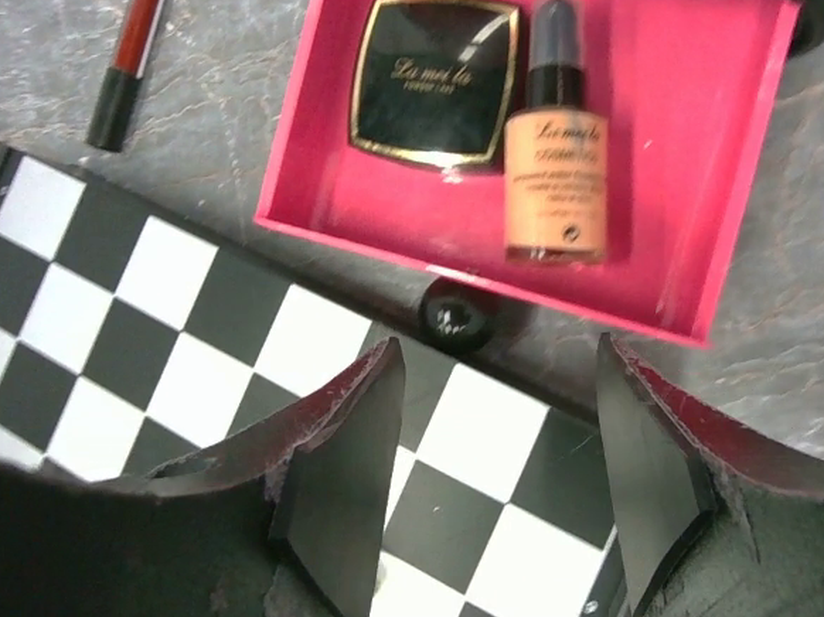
Q1. The dark red lip pencil at 126,70, left of the hand or right of it?
A1. Going by the photo, left.

Q2. How far does the hand have to reach forward to get level with the dark red lip pencil at 126,70, in centimetres? Roughly is fine.
A2. Approx. 18cm.

